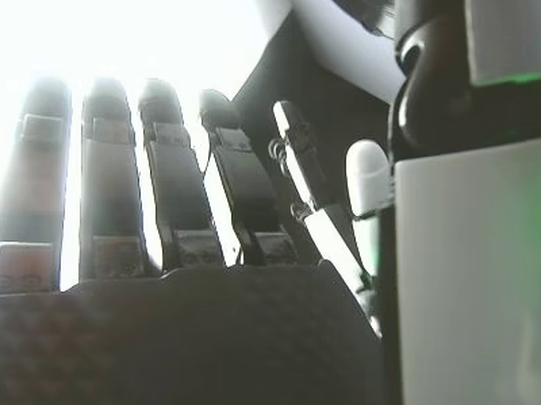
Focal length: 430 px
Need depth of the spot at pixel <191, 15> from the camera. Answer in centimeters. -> Relative to the camera, the spot at pixel <191, 15> sits at a depth of 51.5 cm.
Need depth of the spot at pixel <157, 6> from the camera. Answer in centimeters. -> Relative to the camera, the spot at pixel <157, 6> sits at a depth of 47.7 cm.
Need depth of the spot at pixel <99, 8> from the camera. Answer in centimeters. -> Relative to the camera, the spot at pixel <99, 8> sits at a depth of 42.8 cm.
